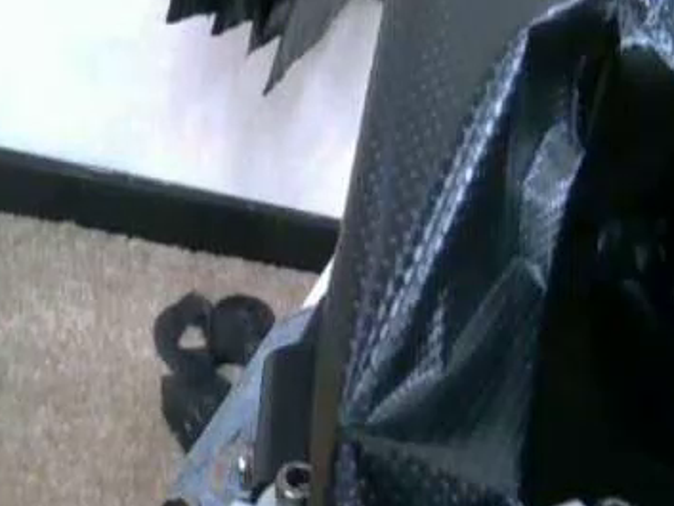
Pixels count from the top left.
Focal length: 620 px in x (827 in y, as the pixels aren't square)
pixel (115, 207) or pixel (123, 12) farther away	pixel (115, 207)
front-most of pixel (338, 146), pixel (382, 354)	pixel (382, 354)
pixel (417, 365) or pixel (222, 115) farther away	pixel (222, 115)
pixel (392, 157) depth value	86 mm
